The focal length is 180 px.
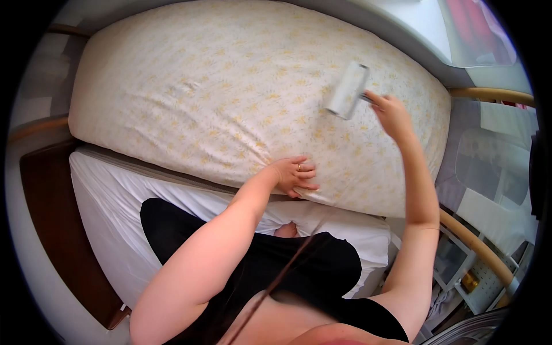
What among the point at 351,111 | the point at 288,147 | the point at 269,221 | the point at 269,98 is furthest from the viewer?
the point at 269,221

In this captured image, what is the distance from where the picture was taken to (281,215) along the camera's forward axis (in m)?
0.658

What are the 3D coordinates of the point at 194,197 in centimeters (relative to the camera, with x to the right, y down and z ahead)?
(-28.9, 7.1, 59.8)

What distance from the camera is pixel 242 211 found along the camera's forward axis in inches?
11.62

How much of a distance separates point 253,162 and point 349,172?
299mm

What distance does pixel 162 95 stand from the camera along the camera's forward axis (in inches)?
17.36

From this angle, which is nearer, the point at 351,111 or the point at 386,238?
the point at 351,111

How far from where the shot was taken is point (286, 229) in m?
0.708

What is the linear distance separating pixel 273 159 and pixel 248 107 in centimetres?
17.2

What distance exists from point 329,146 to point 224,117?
12.56 inches

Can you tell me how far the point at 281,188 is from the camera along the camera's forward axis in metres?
0.533

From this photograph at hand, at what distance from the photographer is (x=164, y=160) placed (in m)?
0.511

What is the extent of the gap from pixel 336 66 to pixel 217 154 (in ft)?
1.469

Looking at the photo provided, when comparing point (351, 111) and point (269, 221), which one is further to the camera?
point (269, 221)

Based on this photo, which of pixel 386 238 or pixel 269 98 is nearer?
pixel 269 98

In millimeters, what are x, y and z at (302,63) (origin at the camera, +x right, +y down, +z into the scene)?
(84, -325, 418)

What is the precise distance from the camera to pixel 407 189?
31.2cm

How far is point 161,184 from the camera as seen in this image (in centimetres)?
59.1

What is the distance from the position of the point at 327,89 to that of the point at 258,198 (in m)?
0.360

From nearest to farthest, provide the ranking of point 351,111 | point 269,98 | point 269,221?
1. point 351,111
2. point 269,98
3. point 269,221

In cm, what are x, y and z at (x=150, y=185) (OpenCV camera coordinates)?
(-49.6, 3.2, 58.4)

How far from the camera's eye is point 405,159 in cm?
29.6

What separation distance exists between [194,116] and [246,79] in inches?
7.39
